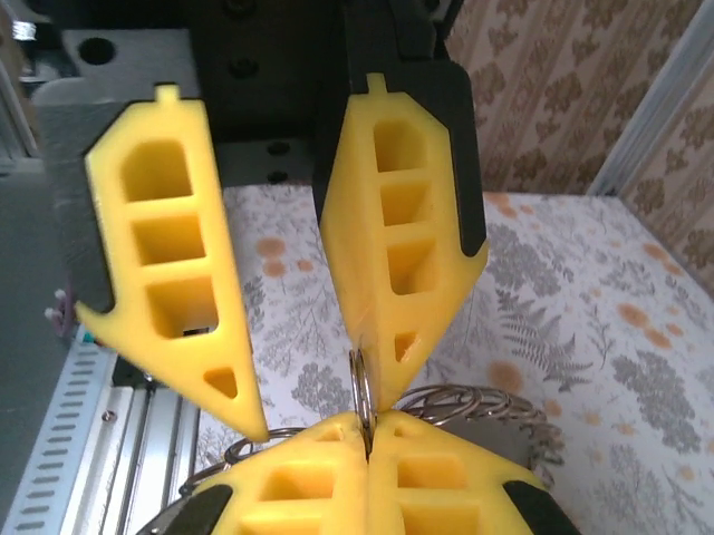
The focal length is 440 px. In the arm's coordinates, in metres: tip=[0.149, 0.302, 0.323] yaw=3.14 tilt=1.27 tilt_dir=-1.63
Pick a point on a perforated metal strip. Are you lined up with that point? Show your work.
Perforated metal strip: pixel (40, 502)
Where the gripper would land if it went straight down: (365, 433)
Gap right in the picture: about -0.203 m
Gap up in the picture: about 0.082 m (measured parallel to the ground, though from here the point appears below the landing spot)
Picture right, in the arm's axes = (cos(yaw), sin(yaw)) = (cos(3.14), sin(3.14)) = (-1.000, 0.002)
Picture up, in the arm's axes = (-sin(yaw), cos(yaw)) = (-0.002, -1.000)
Move = gap right * picture right + gap up * picture up = -0.203 * (-1.000, 0.002) + 0.082 * (-0.002, -1.000) = (0.203, -0.082) m
New position = tip + move = (0.149, 0.302) + (0.203, -0.082) = (0.352, 0.220) m
Distance to move = sqrt(0.203^2 + (-0.082)^2) = 0.219 m
Lined up (within 0.02 m)? 0.219 >= 0.02, so no
